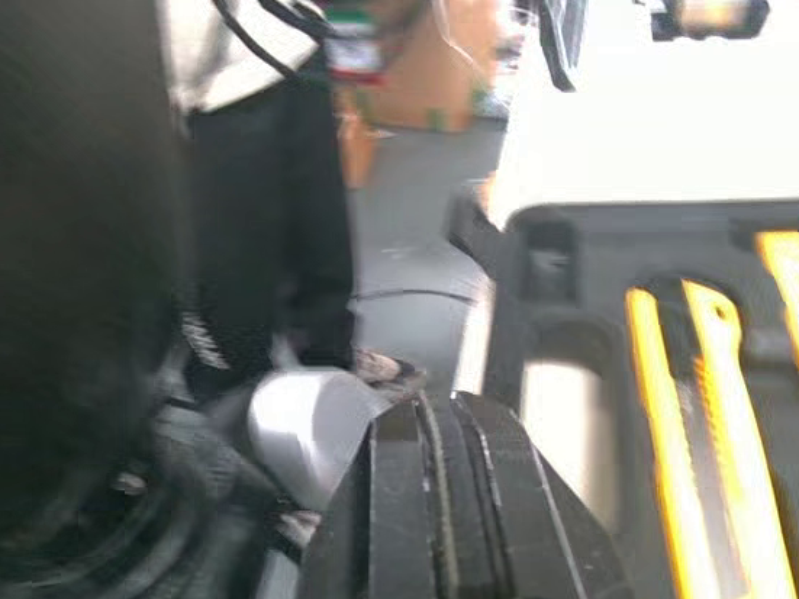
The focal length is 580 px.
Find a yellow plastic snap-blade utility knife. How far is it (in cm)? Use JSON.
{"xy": [733, 579], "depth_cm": 13.2}
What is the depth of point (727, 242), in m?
0.218
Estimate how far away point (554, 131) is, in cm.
34.2
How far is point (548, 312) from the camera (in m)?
0.201
